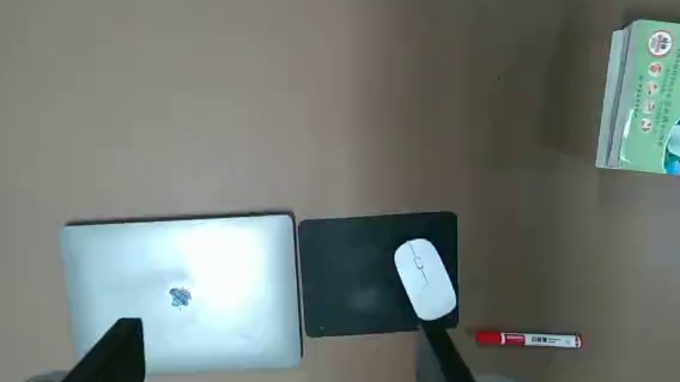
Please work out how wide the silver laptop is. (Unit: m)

0.209

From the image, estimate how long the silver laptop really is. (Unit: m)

0.303

